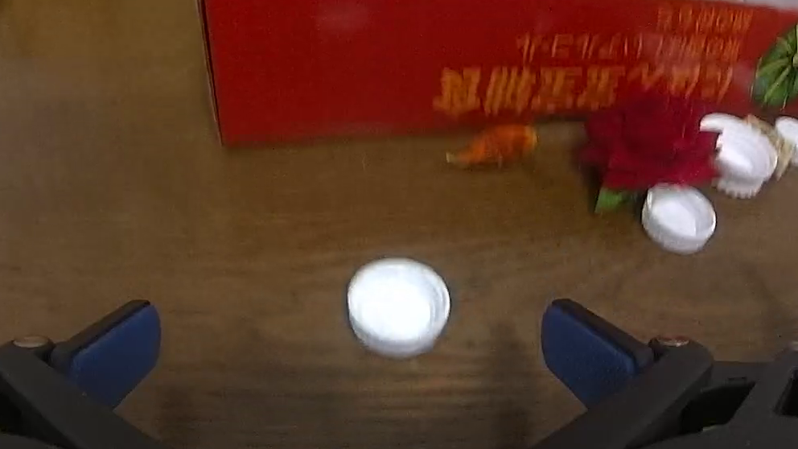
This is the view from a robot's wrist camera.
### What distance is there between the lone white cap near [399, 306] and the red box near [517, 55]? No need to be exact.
4 inches

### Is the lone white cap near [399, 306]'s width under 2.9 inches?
yep

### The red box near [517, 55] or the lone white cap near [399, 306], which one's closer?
the lone white cap

